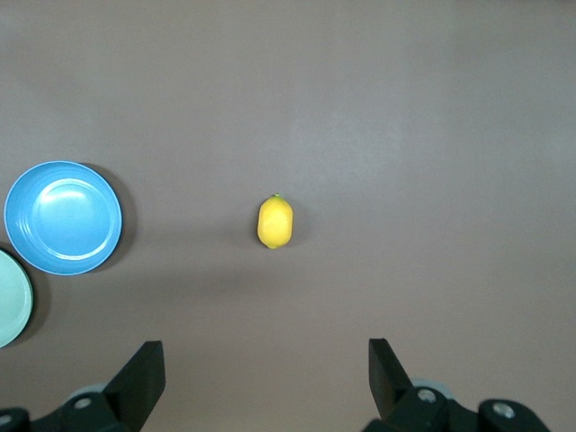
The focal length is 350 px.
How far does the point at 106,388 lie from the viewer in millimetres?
116

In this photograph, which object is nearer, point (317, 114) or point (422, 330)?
point (317, 114)

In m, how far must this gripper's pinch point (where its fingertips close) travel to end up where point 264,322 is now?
0.500

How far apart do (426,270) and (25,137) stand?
752 mm

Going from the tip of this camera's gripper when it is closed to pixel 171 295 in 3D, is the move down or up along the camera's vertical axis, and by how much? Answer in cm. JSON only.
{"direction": "down", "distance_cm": 8.3}

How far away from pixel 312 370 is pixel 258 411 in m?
0.132

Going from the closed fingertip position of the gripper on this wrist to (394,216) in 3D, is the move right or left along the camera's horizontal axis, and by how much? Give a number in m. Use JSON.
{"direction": "right", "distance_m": 0.200}

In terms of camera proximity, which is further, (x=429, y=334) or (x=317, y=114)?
(x=429, y=334)

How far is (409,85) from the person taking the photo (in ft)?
1.994

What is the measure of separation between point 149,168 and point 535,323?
771 millimetres

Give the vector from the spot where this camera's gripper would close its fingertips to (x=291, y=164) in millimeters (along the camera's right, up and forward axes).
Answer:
(13, 154, 453)

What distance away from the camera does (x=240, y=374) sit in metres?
0.653

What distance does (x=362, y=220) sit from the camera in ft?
2.064

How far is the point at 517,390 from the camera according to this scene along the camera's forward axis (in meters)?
0.667

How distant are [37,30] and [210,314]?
0.574 m

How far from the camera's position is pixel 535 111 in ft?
2.021

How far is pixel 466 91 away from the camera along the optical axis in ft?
2.003

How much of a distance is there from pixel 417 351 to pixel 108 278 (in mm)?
589

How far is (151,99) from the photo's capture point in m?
0.601

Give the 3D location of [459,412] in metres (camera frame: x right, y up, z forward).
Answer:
(0.050, -0.058, 0.103)

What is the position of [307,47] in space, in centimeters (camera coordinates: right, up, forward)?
(3.0, 29.4, 59.8)

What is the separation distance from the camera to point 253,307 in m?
0.641

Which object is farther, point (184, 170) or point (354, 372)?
point (354, 372)

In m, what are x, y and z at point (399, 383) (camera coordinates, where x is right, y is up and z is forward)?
(0.036, -0.055, 0.114)
